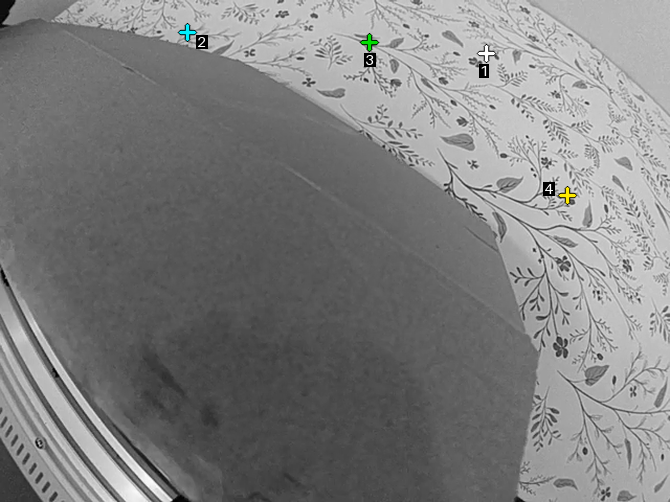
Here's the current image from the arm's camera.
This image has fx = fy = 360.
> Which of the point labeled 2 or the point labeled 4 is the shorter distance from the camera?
Of the point labeled 2 and the point labeled 4, nearest the camera position is the point labeled 4.
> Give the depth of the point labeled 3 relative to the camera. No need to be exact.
The point labeled 3 lies at roughly 351 mm from the camera.
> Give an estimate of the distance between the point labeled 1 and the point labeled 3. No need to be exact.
The vector from the point labeled 1 to the point labeled 3 has a length of 142 mm.
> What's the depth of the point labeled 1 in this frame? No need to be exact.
Looking through the camera, the point labeled 1 is about 357 mm away.
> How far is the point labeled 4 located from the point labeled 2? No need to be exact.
Going straight from the point labeled 4 to the point labeled 2 covers 466 mm.
